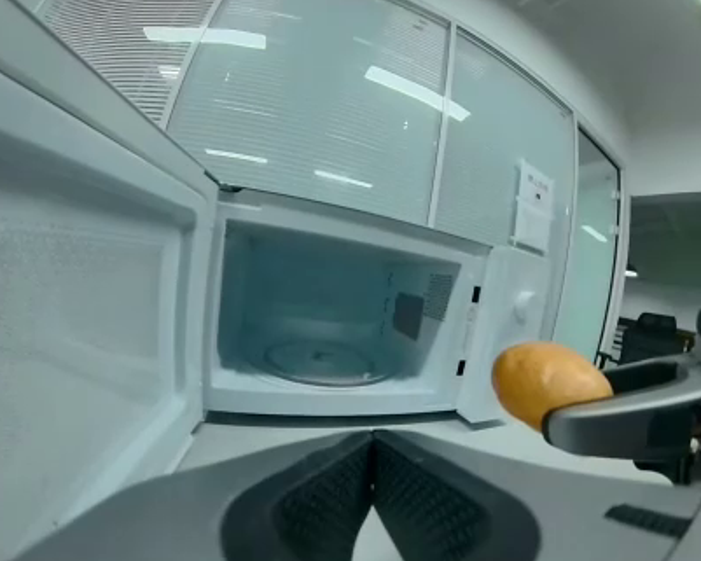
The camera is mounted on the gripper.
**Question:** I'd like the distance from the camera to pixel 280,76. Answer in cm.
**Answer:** The depth is 87.4 cm.

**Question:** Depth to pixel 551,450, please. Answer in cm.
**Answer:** Maybe 25.4 cm.

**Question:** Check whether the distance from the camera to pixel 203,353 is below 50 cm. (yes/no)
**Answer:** Yes

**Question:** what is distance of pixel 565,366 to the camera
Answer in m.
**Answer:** About 0.126 m from the camera.

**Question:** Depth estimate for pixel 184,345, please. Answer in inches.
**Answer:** 7.9 in.

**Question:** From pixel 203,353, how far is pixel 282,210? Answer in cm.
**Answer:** I'd say 16.5 cm.

